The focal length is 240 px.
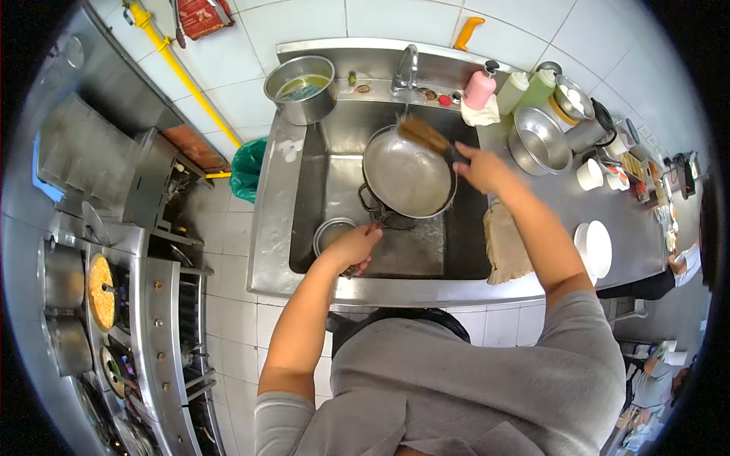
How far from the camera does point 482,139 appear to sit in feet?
1.99

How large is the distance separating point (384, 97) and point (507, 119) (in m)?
0.44

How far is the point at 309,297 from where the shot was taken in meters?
0.37

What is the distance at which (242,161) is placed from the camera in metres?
1.04

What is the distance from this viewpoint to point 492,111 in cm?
63.4

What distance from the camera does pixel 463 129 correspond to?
0.66 m

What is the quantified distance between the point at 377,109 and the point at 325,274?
0.70 metres

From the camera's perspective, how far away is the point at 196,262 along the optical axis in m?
1.46

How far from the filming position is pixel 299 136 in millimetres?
618

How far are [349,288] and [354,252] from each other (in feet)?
0.69

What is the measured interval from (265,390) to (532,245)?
0.49 m

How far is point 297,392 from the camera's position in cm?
29.8

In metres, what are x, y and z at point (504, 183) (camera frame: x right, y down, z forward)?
(0.242, -0.080, 0.337)

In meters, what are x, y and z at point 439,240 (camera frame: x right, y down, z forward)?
(0.311, 0.037, 0.894)

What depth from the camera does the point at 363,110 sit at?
818 mm

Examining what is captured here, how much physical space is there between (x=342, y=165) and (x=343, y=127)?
19.5cm

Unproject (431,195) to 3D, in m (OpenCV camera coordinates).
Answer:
(0.216, -0.107, 0.688)
